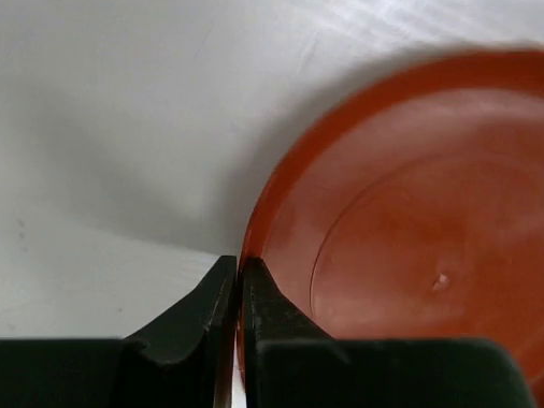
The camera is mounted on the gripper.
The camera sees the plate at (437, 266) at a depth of 15.8 centimeters.
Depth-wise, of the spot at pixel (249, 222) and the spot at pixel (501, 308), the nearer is the spot at pixel (249, 222).
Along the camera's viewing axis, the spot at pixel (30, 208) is 14.2 centimeters out.
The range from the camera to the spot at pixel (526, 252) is 16.0 centimeters.
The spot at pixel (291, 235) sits 14.7 centimeters from the camera.
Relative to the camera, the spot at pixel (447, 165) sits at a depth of 14.3 centimeters.
